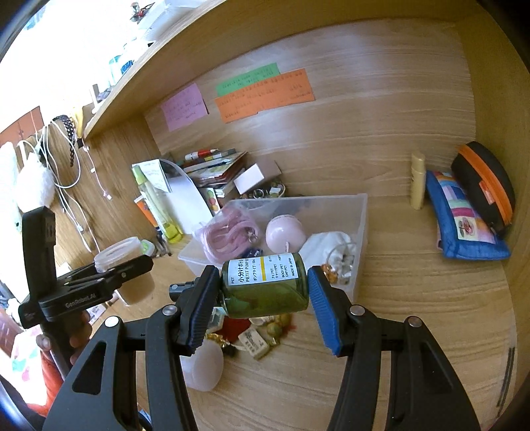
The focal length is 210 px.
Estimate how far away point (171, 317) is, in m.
0.069
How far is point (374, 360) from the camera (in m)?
0.046
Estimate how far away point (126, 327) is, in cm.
6.4
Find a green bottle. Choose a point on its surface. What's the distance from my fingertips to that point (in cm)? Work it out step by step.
Where the fingertips would meet: at (263, 277), depth ≈ 12.9 cm
Green bottle: at (265, 288), depth ≈ 10.8 cm
Ahead = object depth - fingertip depth = 10.8 - 12.9 = -2.1 cm
Right of the fingertips ≈ 0.1 cm
Down from the fingertips ≈ 0.1 cm
Distance = √(ahead² + right² + down²) = √((-2.1)² + 0.1² + 0.1²) = 2.1 cm
